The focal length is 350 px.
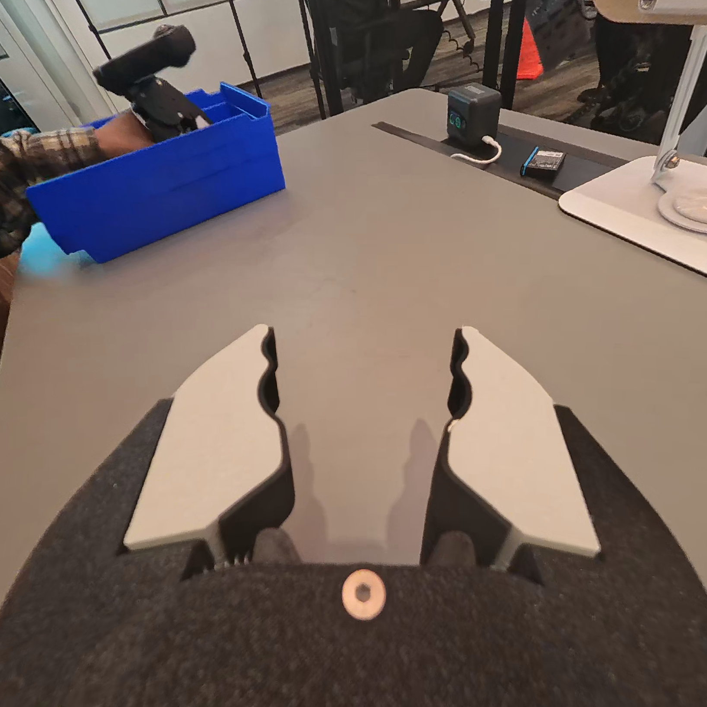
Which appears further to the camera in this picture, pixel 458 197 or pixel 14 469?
pixel 458 197

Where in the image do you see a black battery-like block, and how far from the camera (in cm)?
(544, 160), 41.6 cm

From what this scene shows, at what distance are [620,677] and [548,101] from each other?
3.467 m

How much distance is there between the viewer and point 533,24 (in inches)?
80.11

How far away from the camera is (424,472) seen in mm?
214

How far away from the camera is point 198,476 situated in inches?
2.78

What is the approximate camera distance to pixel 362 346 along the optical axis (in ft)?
0.951

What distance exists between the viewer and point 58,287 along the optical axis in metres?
0.432

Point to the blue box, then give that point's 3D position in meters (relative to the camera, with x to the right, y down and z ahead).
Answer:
(167, 189), at (-0.225, -0.200, 0.431)

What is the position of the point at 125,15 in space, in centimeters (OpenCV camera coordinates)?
(-226.5, -338.3, 356.6)

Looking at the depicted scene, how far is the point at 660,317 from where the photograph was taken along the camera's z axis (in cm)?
25.6

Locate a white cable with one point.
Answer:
(494, 143)

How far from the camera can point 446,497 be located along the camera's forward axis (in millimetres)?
72

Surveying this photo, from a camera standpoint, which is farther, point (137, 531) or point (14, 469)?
point (14, 469)

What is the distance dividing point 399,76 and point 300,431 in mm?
2764

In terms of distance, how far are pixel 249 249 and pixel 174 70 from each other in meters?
4.862

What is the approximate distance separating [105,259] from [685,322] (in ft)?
1.966

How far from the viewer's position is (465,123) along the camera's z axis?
0.477 m

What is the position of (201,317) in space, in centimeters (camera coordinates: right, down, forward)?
(-14.9, -3.6, 35.0)

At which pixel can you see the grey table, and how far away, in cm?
(378, 261), 36.0 cm

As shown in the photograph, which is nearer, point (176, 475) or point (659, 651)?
point (659, 651)
